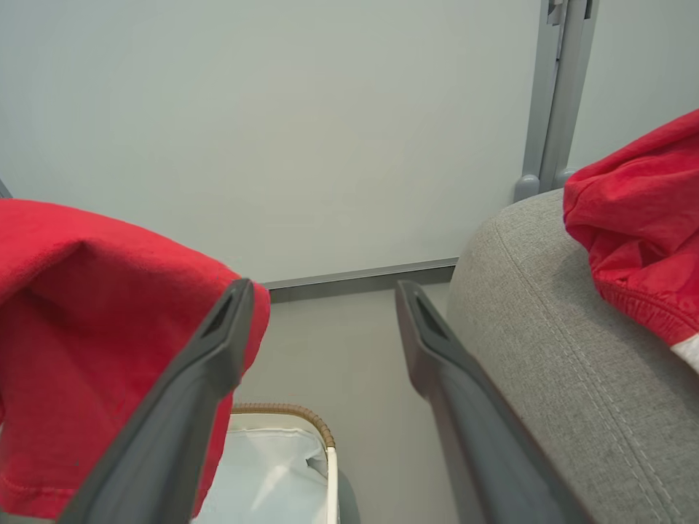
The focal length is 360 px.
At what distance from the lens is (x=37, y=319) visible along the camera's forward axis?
155mm

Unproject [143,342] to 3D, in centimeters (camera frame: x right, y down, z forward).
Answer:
(-10.9, 4.3, 17.7)

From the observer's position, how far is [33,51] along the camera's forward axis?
469 millimetres

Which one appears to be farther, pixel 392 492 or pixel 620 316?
pixel 392 492

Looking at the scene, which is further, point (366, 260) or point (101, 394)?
point (366, 260)

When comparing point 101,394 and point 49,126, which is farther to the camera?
point 49,126

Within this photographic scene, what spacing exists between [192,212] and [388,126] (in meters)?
0.388

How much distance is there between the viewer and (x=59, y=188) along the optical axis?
0.604 m

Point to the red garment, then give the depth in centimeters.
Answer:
(43, 320), 15.7 centimeters

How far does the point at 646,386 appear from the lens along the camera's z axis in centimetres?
20.9

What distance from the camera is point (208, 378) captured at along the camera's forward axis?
7.6 cm

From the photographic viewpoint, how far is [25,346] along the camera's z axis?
152 millimetres

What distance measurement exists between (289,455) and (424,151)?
501 mm

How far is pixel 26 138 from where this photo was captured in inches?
21.50

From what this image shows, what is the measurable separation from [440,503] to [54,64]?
0.833 m

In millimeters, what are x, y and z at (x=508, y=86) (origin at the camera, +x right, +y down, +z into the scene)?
(239, -265, 555)

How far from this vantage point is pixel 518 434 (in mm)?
65

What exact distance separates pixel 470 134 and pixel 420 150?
0.262 feet
